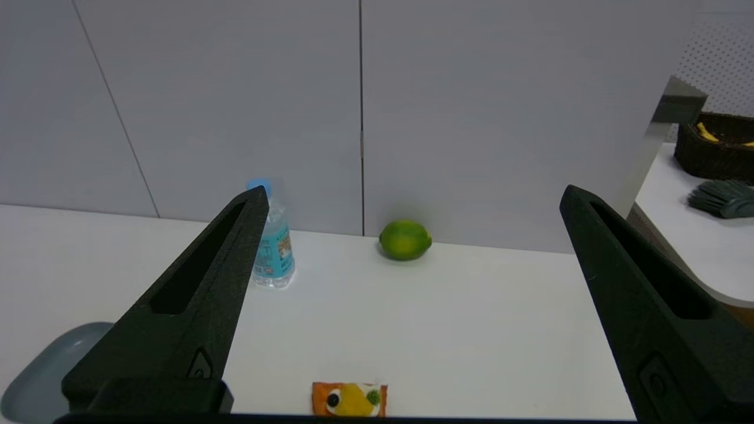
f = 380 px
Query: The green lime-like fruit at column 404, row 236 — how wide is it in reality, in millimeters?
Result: A gripper closing on the green lime-like fruit at column 404, row 236 needs an opening of about 72mm.
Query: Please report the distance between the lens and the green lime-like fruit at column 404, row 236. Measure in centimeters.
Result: Seen from the camera, the green lime-like fruit at column 404, row 236 lies at a depth of 60.9cm.
